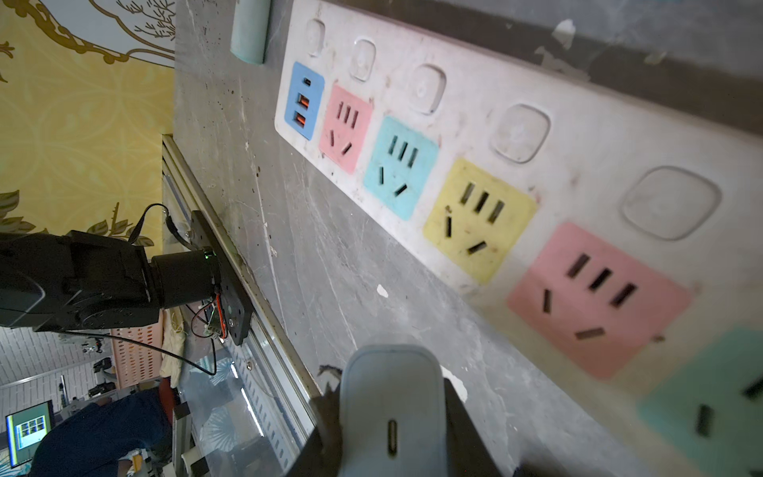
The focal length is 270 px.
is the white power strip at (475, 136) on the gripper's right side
Yes.

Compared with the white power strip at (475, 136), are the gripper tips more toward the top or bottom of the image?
Bottom.

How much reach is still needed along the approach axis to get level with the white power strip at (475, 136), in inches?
About 1.5 in.

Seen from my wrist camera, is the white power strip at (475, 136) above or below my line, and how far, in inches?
3.0 in up.

